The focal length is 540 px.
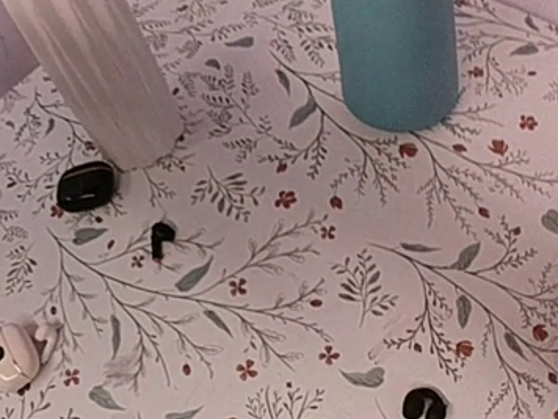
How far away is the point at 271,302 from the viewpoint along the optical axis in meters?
0.364

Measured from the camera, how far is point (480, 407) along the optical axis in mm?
297

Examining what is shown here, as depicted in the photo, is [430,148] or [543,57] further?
[543,57]

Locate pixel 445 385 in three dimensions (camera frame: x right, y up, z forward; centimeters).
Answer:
(10.6, -10.6, 30.9)

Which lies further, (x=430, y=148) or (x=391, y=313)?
(x=430, y=148)

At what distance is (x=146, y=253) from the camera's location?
40.7cm

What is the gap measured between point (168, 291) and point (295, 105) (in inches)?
7.77

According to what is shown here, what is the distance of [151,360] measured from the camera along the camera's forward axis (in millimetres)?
354

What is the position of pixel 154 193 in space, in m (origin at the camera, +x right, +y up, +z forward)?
(-0.104, 0.014, 0.440)

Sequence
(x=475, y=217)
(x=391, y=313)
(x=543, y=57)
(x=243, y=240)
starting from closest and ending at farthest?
1. (x=391, y=313)
2. (x=475, y=217)
3. (x=243, y=240)
4. (x=543, y=57)

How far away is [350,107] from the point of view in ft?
1.429

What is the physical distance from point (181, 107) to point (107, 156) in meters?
0.088

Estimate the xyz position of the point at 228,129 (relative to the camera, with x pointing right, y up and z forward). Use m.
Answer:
(-0.044, 0.070, 0.466)

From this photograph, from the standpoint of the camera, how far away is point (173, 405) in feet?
1.090

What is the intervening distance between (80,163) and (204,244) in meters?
0.144

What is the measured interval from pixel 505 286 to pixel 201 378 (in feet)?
0.702

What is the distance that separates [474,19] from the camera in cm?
49.4

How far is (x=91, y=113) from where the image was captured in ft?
1.309

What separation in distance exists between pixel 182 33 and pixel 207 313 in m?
0.338

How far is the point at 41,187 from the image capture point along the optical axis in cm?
47.4

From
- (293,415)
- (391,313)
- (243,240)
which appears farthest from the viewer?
(243,240)

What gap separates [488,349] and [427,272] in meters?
0.068

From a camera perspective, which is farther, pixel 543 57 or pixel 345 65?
pixel 543 57
